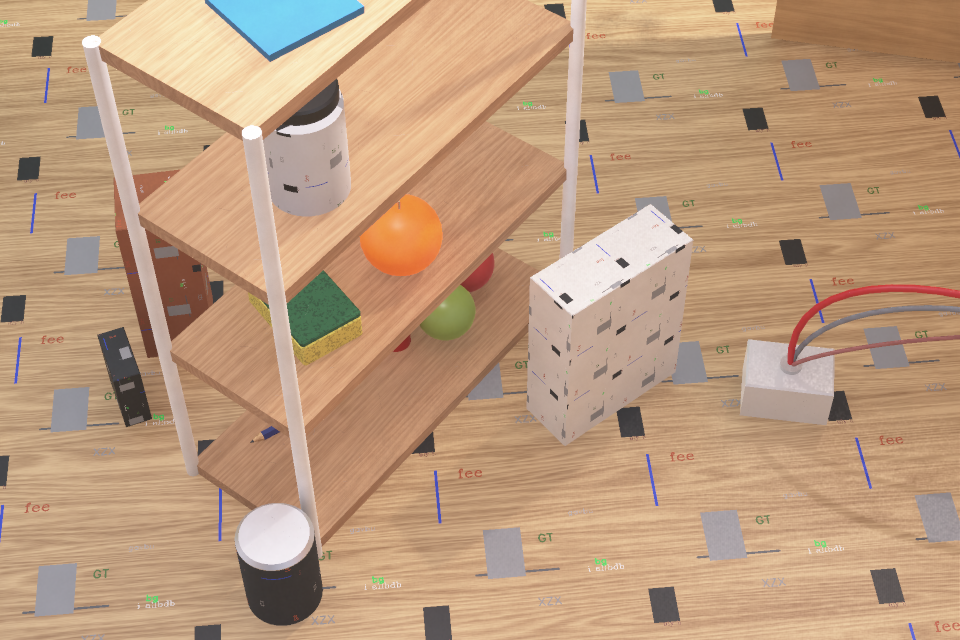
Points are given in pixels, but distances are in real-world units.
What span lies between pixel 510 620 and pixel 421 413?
0.835 feet

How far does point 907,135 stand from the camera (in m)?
2.057

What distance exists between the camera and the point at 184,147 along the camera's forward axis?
2.051m

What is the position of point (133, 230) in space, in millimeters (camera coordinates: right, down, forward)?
(-298, -77, 1456)

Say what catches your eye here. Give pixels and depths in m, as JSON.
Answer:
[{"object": "can", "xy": [279, 563], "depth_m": 1.548}, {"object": "box", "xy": [124, 376], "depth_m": 1.725}]

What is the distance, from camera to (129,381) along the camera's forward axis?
5.679 feet

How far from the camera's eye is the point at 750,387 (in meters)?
1.748

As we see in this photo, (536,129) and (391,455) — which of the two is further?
(536,129)

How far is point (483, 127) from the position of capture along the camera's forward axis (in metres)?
1.778

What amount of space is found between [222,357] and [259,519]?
155mm

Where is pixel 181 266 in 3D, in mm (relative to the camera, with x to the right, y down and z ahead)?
(-307, -55, 1740)

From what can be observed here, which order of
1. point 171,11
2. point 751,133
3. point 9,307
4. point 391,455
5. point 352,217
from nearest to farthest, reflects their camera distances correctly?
point 171,11, point 352,217, point 391,455, point 9,307, point 751,133

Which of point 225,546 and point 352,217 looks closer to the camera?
point 352,217

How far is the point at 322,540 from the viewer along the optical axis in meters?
1.681

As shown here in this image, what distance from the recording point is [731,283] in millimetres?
1906

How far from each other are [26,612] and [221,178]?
49.2 cm

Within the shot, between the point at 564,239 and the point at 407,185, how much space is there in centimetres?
38.0

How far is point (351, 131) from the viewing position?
4.941ft
